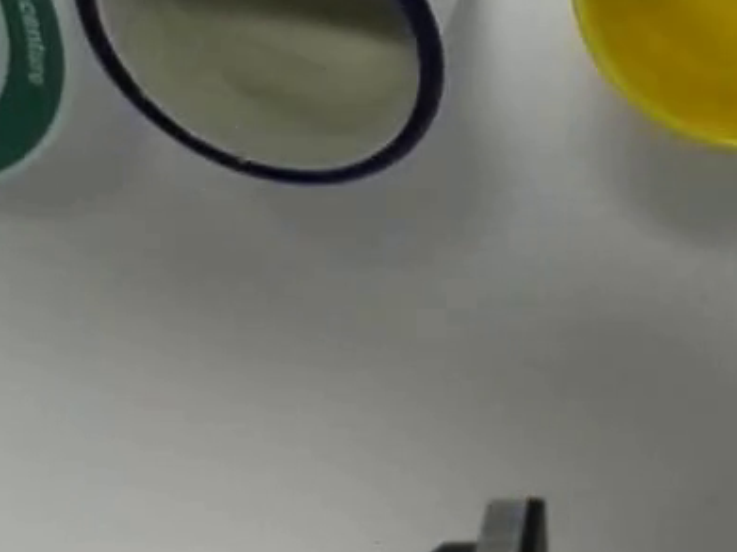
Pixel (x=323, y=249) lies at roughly 50.6 cm from the camera.
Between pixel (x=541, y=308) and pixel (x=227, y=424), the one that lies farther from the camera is pixel (x=227, y=424).
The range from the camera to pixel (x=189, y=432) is 61.5 cm.
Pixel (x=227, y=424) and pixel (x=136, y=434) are 4.8 cm apart.
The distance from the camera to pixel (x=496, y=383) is 53.3 cm.
